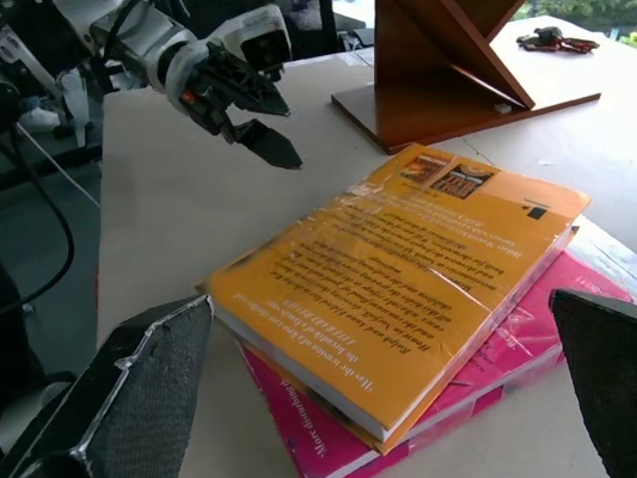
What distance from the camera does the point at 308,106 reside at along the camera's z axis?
2.003ft

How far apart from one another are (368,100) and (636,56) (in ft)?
1.364

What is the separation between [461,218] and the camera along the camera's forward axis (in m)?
0.316

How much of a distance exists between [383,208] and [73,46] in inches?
11.85

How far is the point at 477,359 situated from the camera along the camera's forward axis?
0.841 feet

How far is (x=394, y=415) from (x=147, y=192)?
14.22 inches

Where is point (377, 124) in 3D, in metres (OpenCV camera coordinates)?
(0.067, -0.129, 0.538)

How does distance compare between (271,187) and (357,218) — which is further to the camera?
(271,187)

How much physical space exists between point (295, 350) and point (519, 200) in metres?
0.191

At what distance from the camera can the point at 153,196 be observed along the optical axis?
0.473 meters

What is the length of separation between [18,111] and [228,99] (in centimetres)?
17.9

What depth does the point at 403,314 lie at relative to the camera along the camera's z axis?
0.835ft

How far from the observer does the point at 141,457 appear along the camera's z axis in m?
0.069

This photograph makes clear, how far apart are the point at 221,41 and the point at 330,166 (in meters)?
0.154

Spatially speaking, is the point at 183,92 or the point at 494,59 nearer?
the point at 183,92

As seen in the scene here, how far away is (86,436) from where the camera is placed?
0.187 feet

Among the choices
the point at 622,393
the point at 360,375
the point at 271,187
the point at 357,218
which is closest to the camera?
the point at 622,393

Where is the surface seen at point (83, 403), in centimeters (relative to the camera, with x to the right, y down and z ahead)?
(-3.1, 2.2, 6.2)

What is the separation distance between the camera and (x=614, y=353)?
0.076m

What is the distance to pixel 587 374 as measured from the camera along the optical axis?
0.084 metres

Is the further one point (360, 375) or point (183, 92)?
point (183, 92)

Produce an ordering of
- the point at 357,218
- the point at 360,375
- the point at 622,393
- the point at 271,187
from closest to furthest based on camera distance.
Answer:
1. the point at 622,393
2. the point at 360,375
3. the point at 357,218
4. the point at 271,187

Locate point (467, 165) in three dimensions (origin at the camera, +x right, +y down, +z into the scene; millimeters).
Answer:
(117, -58, 367)
